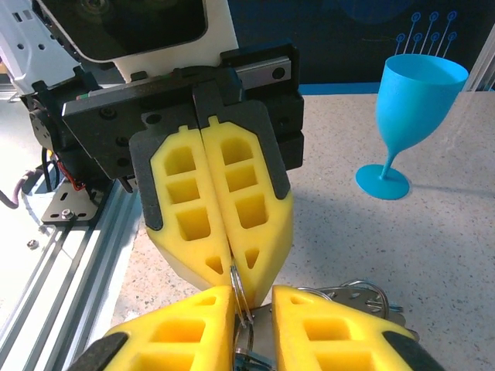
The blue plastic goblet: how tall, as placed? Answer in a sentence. Its top is 16.6 cm up.
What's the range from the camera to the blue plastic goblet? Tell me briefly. Approximately 30.5 cm.
